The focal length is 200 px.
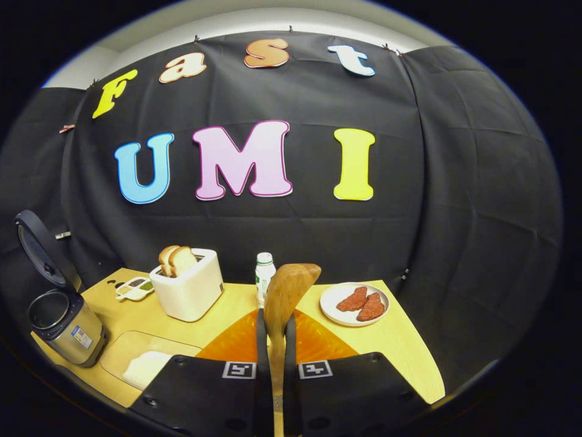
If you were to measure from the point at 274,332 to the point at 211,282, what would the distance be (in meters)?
0.49

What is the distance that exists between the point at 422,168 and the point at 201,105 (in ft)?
3.20

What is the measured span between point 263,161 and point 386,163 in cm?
48.1

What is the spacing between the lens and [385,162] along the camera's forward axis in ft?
2.23

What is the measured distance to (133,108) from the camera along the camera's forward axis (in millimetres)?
517

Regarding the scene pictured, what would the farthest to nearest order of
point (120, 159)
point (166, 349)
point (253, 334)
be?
1. point (120, 159)
2. point (166, 349)
3. point (253, 334)

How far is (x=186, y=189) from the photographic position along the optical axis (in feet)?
2.10

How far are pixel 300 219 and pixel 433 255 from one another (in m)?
0.60

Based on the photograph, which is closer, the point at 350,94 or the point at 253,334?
the point at 253,334

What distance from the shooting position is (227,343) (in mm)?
80

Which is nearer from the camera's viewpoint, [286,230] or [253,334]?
[253,334]

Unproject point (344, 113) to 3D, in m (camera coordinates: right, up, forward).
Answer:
(0.215, 0.459, 0.630)

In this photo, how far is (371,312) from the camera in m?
0.43

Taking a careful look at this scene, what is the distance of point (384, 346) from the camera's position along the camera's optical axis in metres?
0.31

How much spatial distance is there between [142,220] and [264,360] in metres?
0.84

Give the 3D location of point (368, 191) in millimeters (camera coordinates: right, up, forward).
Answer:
(302, 118, 698)

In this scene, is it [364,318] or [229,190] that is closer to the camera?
[364,318]

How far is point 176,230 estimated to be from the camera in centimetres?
66.8

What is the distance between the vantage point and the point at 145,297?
19.00 inches

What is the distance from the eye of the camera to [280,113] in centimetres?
61.4

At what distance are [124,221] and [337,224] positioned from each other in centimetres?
92.4

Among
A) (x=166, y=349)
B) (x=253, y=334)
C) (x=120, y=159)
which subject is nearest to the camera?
(x=253, y=334)

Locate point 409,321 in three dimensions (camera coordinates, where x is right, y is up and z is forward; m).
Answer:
(0.327, -0.305, 0.375)
